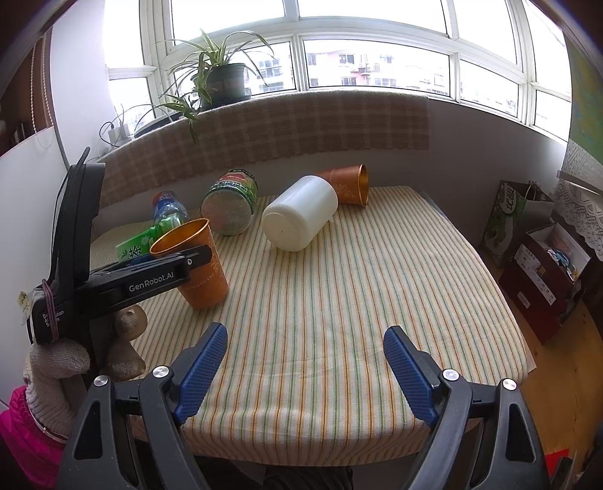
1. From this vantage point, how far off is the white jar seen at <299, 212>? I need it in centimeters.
Approximately 27.5cm.
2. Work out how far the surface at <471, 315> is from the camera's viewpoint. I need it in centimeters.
The surface at <471, 315> sits about 20.3cm away.
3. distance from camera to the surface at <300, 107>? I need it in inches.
I'd estimate 15.1in.
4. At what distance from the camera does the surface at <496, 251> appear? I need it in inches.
Close to 21.6in.
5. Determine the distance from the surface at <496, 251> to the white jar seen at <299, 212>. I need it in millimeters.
Close to 679mm.
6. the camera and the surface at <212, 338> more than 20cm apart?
Nope
